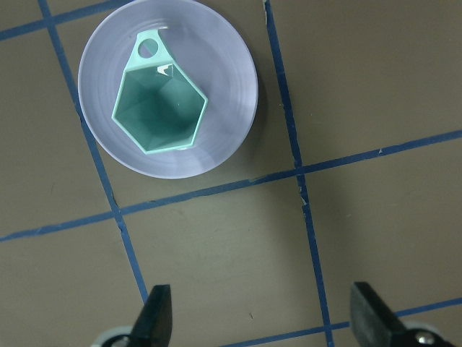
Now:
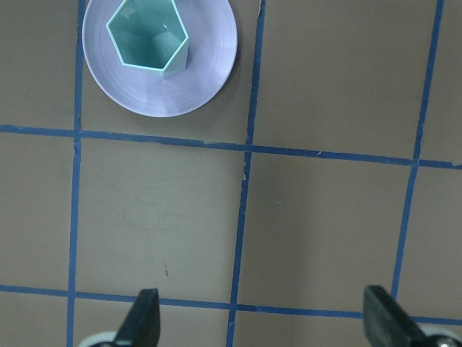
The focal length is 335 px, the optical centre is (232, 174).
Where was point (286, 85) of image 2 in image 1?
[321, 90]
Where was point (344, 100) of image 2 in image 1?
[394, 85]
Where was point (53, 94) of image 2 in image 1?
[77, 182]
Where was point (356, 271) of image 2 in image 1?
[450, 259]
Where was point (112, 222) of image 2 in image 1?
[182, 285]
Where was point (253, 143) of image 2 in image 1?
[303, 164]
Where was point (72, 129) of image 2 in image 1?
[110, 210]
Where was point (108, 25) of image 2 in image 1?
[114, 117]
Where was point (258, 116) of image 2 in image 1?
[299, 134]
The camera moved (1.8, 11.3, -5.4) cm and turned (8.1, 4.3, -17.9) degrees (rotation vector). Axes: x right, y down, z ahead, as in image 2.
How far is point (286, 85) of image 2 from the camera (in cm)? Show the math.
Same point in image 1: (321, 90)
Lens distortion: small
Corrected for the turn = (321, 90) rotated by (-8.1, -4.3, 17.9) degrees = (307, 165)
Parallax in y = 165 − 85 = 80 px
Pixels from centre = 165 − 174 = -9 px
Depth = (focal length × move down − pixels from centre × move ahead) / parallax = (335 × 11.3 − (-9) × (-5.4)) / 80 = (3785.5 − 48.6) / 80 = 3736.9 / 80 = 46.7 cm
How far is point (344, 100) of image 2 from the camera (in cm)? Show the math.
Same point in image 1: (394, 85)
Lens distortion: small
Corrected for the turn = (394, 85) rotated by (-8.1, -4.3, 17.9) degrees = (373, 183)
Parallax in y = 183 − 100 = 83 px
Pixels from centre = 183 − 174 = 9 px
Depth = (focal length × move down − pixels from centre × move ahead) / parallax = (335 × 11.3 − 9 × (-5.4)) / 83 = (3785.5 − (-48.6)) / 83 = 3834.1 / 83 = 46.2 cm
